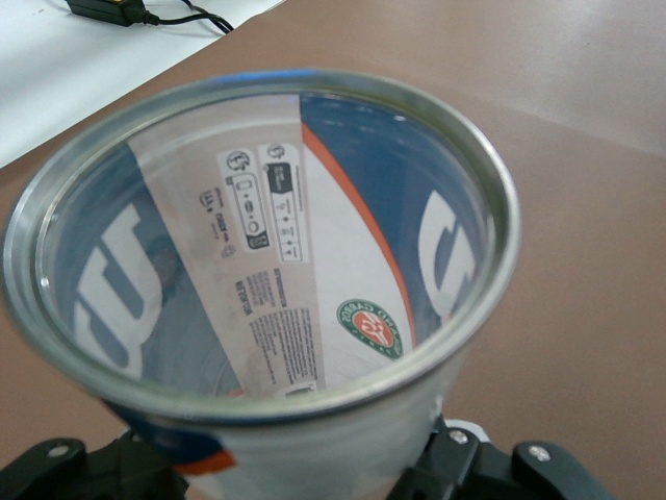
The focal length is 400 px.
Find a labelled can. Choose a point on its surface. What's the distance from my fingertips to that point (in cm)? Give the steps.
Where the fingertips would meet: at (310, 407), depth ≈ 16.4 cm
Labelled can: at (262, 260), depth ≈ 16.2 cm
Ahead = object depth - fingertip depth = 16.2 - 16.4 = -0.2 cm
Right of the fingertips ≈ -1.9 cm
Down from the fingertips ≈ -6.0 cm
Distance = √(ahead² + right² + down²) = √((-0.2)² + (-1.9)² + (-6.0)²) = 6.3 cm
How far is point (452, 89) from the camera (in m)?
0.438
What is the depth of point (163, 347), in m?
0.145
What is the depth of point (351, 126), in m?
0.132
